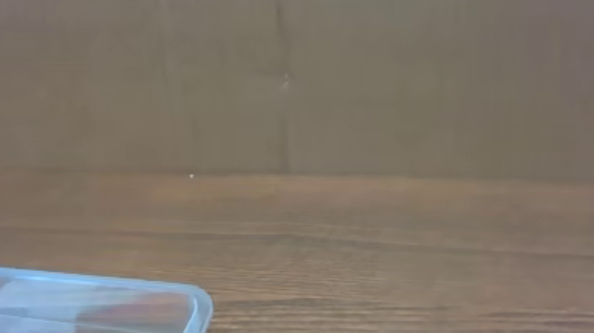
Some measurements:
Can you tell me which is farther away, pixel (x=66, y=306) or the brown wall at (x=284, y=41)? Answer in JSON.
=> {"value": "brown wall at (x=284, y=41)"}
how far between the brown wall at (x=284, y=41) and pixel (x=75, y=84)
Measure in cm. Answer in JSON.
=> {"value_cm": 27.9}
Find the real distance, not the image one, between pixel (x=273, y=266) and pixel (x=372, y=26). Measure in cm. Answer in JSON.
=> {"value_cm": 29.0}
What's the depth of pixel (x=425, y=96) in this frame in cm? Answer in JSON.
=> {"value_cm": 58.2}
